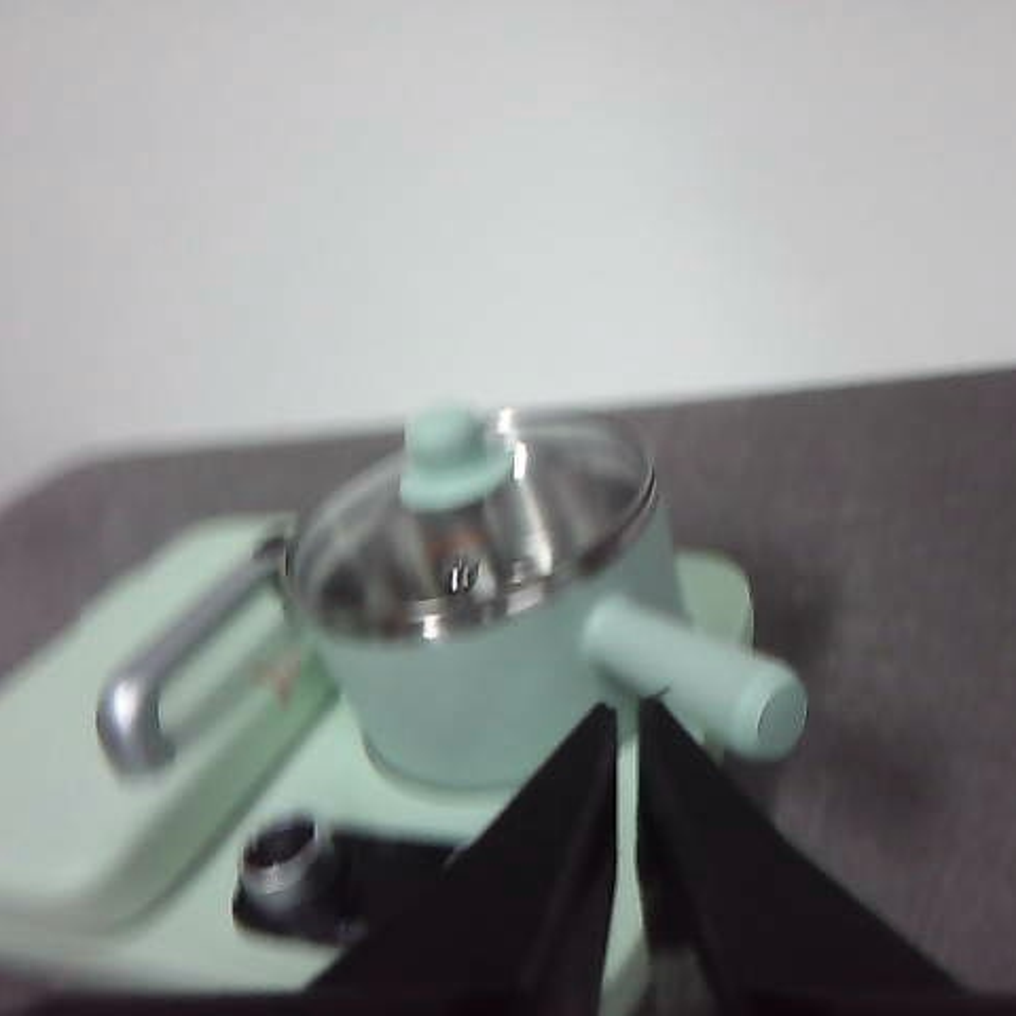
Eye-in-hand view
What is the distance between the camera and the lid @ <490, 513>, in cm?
Around 36.8 cm.

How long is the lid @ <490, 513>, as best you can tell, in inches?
Best guess, 6.1 in.

